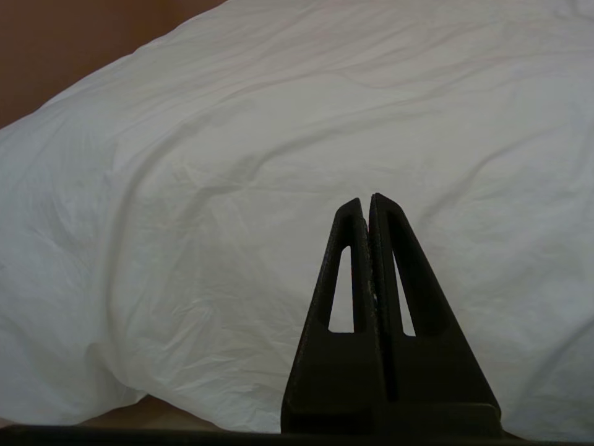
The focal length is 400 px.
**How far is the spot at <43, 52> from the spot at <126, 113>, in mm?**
around 1412 millimetres

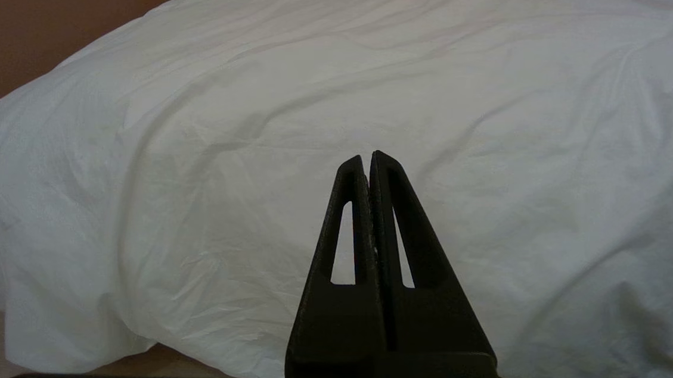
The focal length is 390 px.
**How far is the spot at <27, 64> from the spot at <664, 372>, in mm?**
around 1923 millimetres

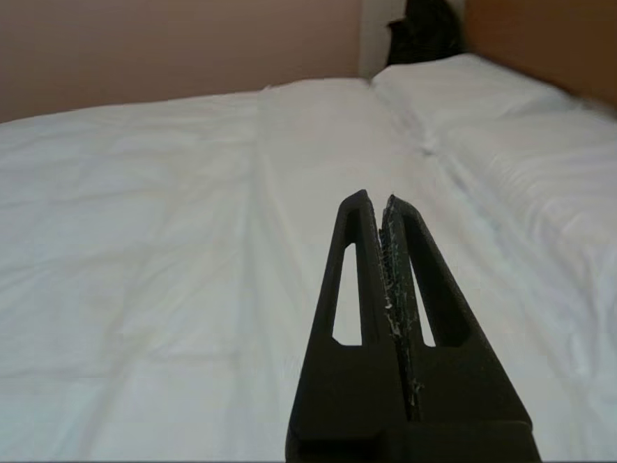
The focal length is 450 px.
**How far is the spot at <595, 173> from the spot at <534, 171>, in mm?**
around 103 millimetres

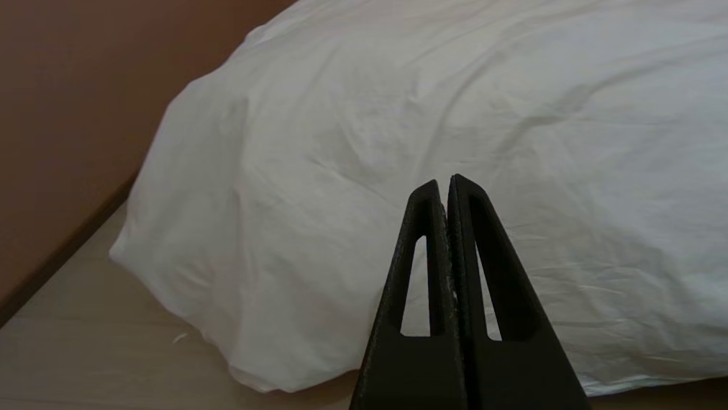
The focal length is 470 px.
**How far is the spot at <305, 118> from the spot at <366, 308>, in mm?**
around 232 millimetres

